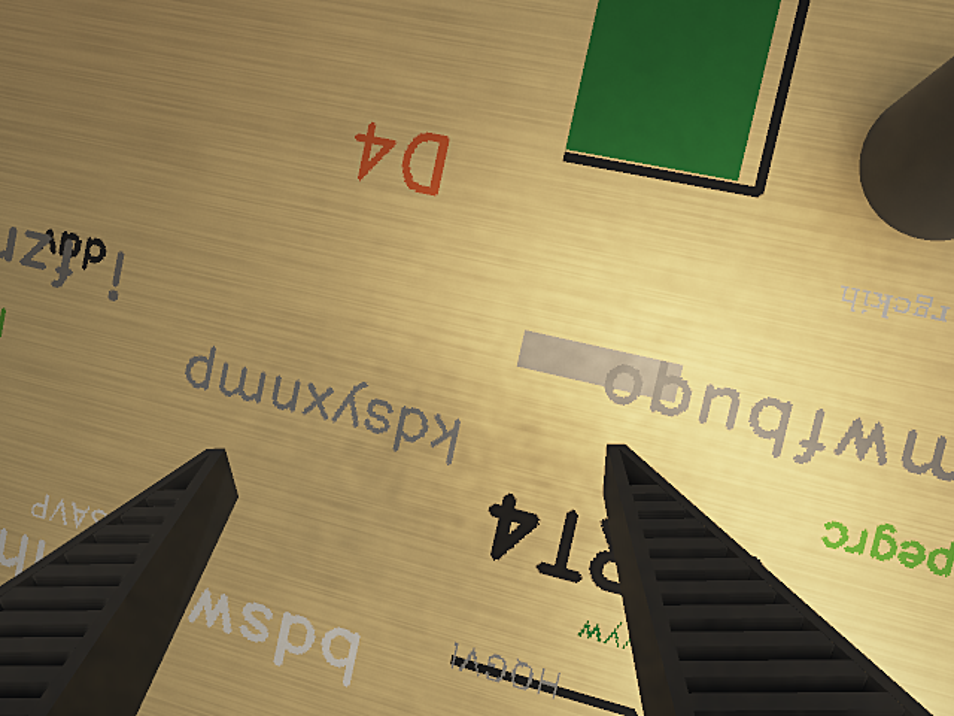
quick check: the spot at (66, 142) left or right of the tool tip
left
Work out how much the end effector should move sideways and vertically to point at the spot at (577, 539). Report lengths in cm. A rough figure will do.
Slide 4 centimeters right and 7 centimeters down.
What distance lies between the spot at (506, 409) and the tips of the gripper? Report lengths in cm. A rough figure will do.
It's 8 centimeters.
After a 7.2 centimeters push forward along its pointing axis, is the end effector still shy of the spot at (66, 142)? (yes/no)
yes
